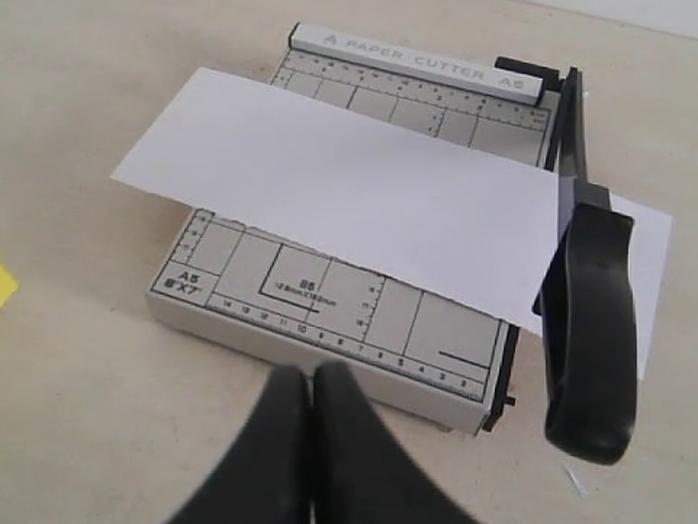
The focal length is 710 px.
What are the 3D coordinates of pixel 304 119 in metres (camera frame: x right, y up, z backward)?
(-0.028, 0.088, -0.435)

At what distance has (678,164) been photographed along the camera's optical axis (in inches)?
18.58

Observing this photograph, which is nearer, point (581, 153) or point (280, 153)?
point (581, 153)

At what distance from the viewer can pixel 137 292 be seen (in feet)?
1.330

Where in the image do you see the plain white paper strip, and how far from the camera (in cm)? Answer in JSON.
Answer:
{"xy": [340, 189], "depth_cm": 40.4}

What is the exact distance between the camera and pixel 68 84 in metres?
0.501

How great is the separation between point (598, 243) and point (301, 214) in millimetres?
187

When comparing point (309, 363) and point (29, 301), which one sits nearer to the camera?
point (309, 363)

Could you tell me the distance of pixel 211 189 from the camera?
40.1 cm

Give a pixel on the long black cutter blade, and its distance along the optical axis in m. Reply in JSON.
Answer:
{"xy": [586, 299], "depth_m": 0.216}

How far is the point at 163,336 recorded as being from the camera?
39.0cm

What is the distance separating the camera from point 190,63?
0.518m

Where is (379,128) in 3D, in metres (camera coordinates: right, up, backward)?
(0.019, 0.081, -0.432)

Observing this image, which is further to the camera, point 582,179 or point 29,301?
point 29,301

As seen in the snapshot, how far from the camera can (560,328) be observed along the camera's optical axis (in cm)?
21.8

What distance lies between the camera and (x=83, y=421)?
1.187 ft

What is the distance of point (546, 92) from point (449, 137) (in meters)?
0.073

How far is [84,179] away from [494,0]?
13.56 inches

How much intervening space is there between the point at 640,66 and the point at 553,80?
4.28 inches
